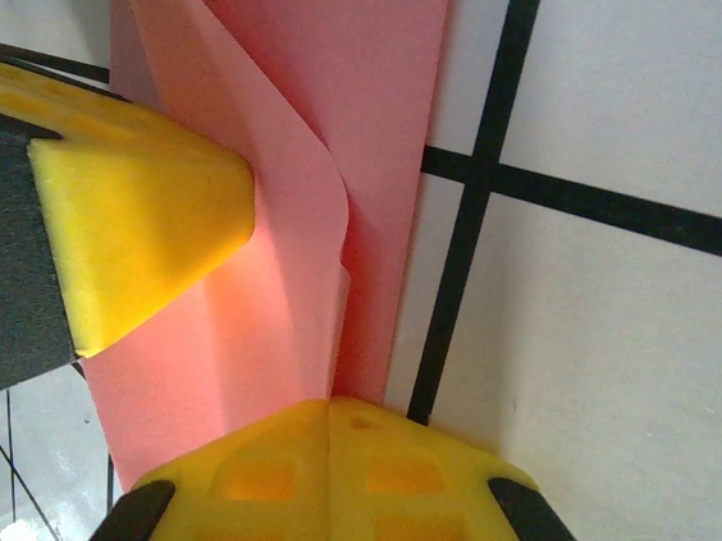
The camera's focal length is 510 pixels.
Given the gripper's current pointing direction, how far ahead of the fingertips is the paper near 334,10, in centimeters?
2.2 centimeters
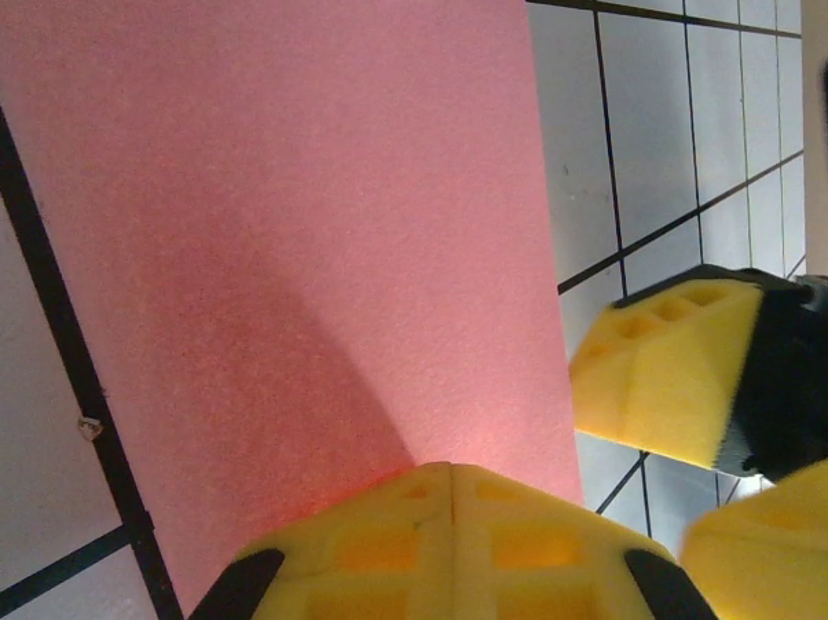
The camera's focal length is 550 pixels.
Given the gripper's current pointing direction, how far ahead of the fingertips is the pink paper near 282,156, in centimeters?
4.8 centimeters
